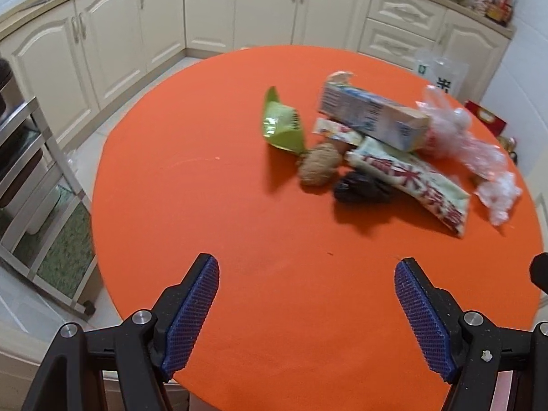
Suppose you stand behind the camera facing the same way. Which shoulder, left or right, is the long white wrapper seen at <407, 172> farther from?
left
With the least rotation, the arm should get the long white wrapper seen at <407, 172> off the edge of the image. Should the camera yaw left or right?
left
